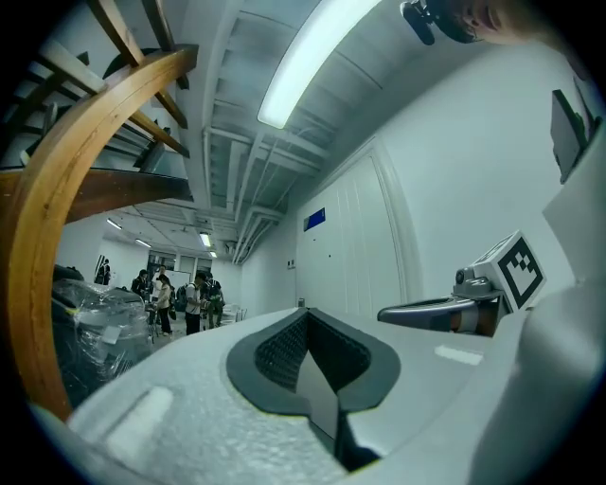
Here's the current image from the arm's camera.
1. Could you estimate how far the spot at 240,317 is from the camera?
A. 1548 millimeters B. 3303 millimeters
B
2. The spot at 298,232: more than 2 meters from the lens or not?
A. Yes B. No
B
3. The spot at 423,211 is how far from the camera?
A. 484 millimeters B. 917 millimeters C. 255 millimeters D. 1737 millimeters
A
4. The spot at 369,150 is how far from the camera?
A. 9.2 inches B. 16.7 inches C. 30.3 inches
C
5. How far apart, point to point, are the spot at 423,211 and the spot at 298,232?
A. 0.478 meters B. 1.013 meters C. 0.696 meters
B
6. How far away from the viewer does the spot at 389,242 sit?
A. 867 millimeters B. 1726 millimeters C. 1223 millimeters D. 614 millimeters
D
